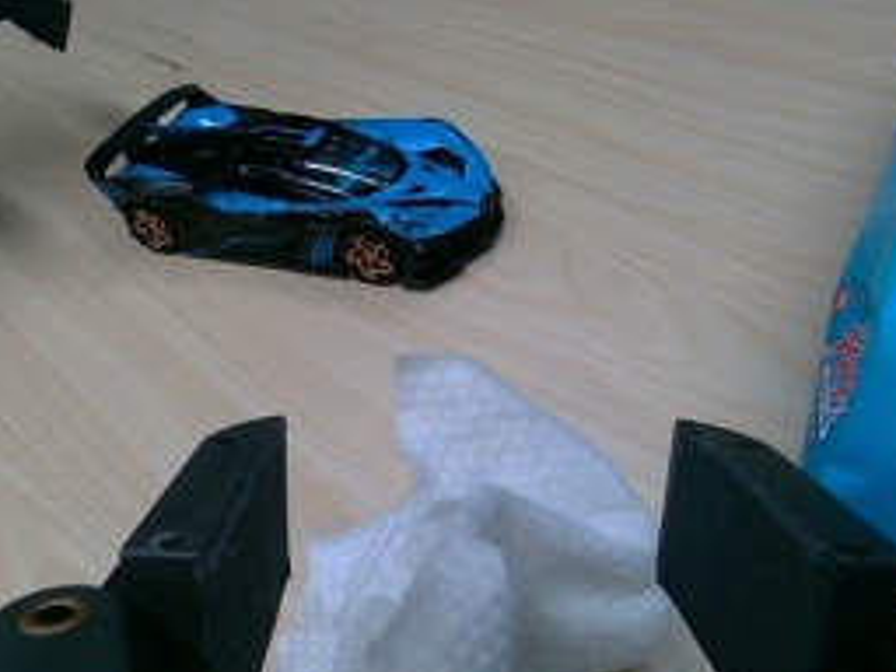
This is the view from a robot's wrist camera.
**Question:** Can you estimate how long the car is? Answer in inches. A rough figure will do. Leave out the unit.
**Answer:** 6

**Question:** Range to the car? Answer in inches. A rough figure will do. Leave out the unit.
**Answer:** 10

